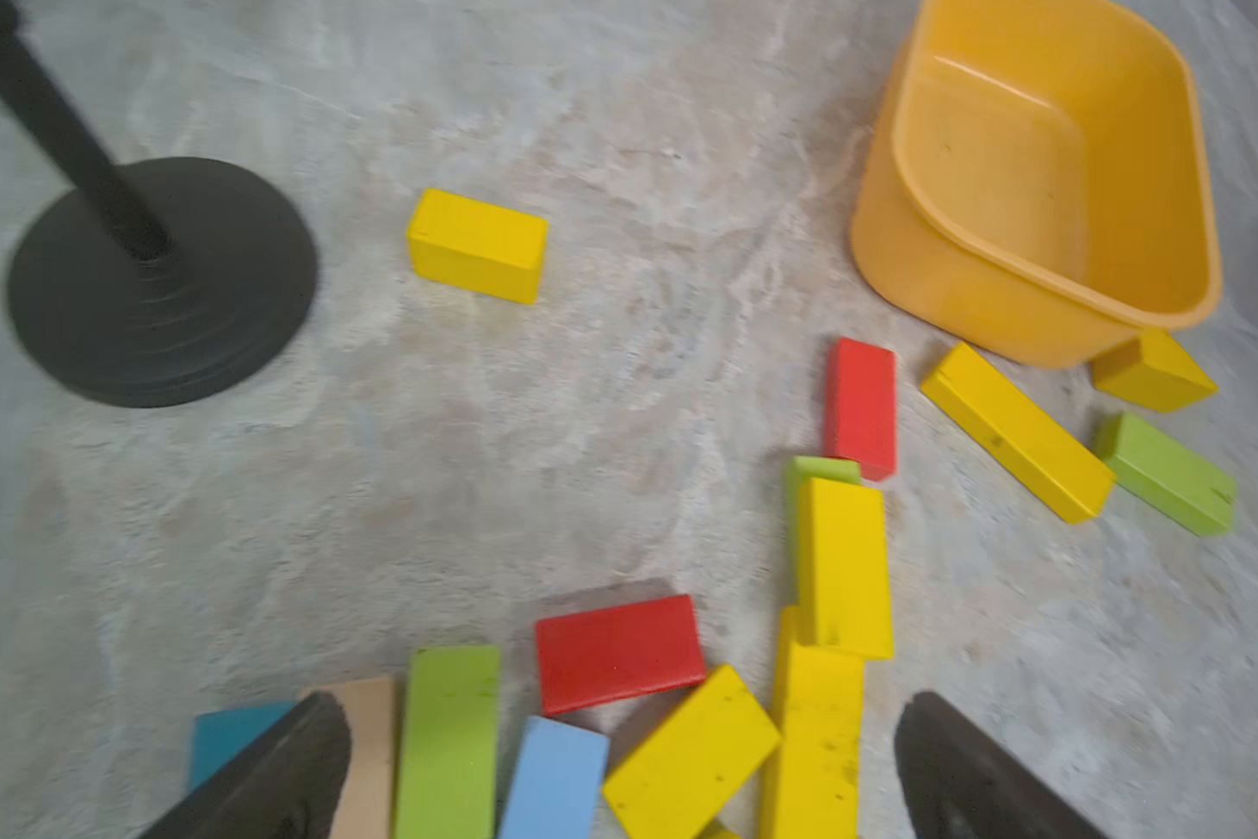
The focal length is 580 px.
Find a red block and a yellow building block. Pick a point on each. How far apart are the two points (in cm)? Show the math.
Red block: at (622, 651), depth ≈ 19.9 cm
Yellow building block: at (679, 777), depth ≈ 18.6 cm
Difference across the image ≈ 3.7 cm
Depth difference = 19.9 - 18.6 = 1.3 cm
Distance = √(difference across the image² + depth difference²) = √(3.7² + 1.3²) = 3.9 cm
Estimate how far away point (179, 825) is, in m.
0.066
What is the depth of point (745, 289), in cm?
28.7
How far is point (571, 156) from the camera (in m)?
0.305
